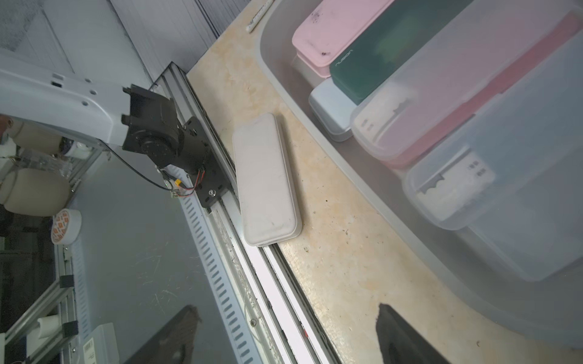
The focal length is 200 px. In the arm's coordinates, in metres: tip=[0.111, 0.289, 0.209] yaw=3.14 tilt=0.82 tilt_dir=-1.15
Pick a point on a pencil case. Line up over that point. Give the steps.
Pencil case: pixel (267, 180)
Spot straight below the gripper: (349, 271)
Offset right in the picture ≈ -0.110 m
Offset up in the picture ≈ 0.124 m
Picture right, in the arm's axes = (cos(yaw), sin(yaw)) = (cos(3.14), sin(3.14)) = (-1.000, 0.002)
Picture up, in the arm's axes = (-sin(yaw), cos(yaw)) = (-0.002, -1.000)
Move = offset right × picture right + offset up × picture up = -0.110 × (-1.000, 0.002) + 0.124 × (-0.002, -1.000) = (0.110, -0.124) m
Target = tip + move = (0.111, 0.289) + (0.110, -0.124) = (0.221, 0.165) m
Distance to move = √(0.110² + (-0.124)²) = 0.166 m
Lined up before moving (within 0.02 m)? 0.166 ≥ 0.02, so no
